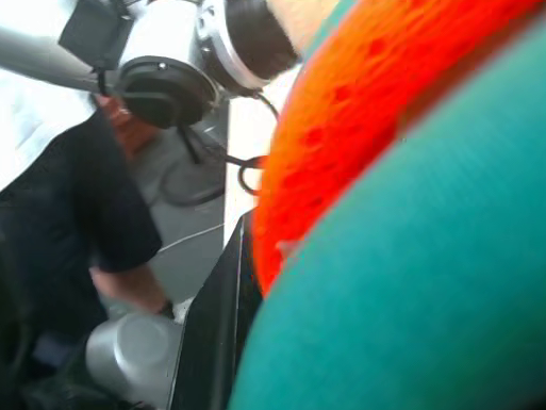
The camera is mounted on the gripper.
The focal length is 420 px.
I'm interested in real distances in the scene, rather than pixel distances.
1. I'd like to know the distance between the spot at pixel (5, 112) and the spot at pixel (221, 324).
About 60.0 cm
2. Compare the depth of the spot at pixel (103, 83) and the spot at pixel (321, 334); which is closer to the camera?
The spot at pixel (321, 334)
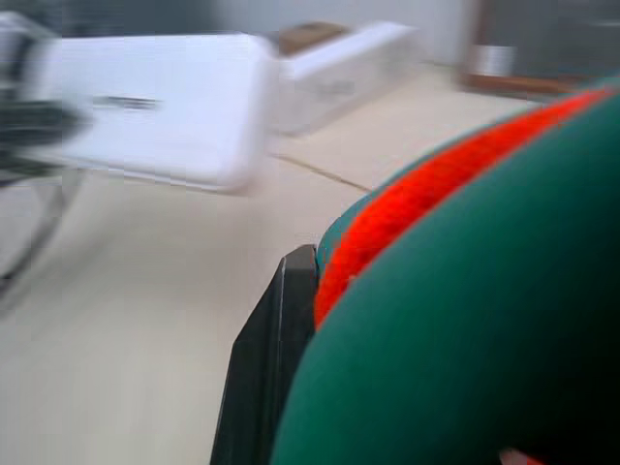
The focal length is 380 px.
3. I'd like to know the distance between the spot at pixel (603, 347) and the spot at pixel (504, 248).
About 2.2 cm
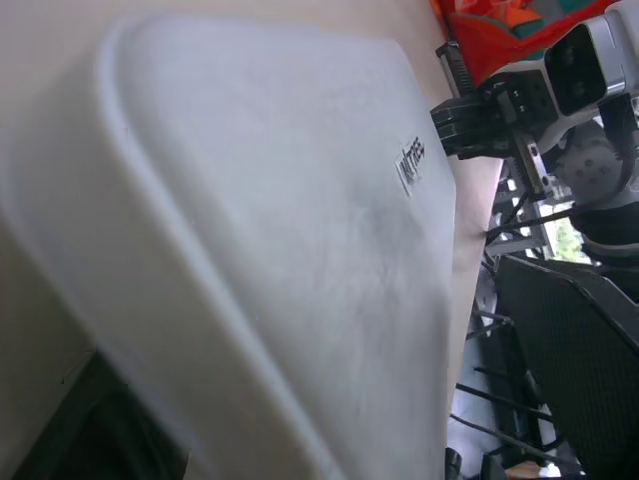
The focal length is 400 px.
4. I'd like to know the distance between the spot at pixel (358, 304) and the spot at pixel (372, 386).
About 1.5 cm
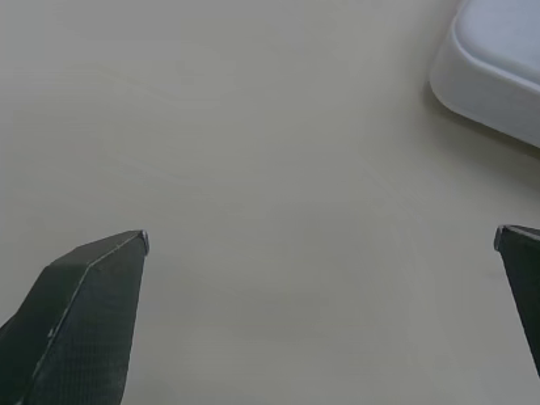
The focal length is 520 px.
5. I'd like to know the distance between the spot at pixel (527, 154) and the spot at pixel (459, 135).
About 2.2 cm
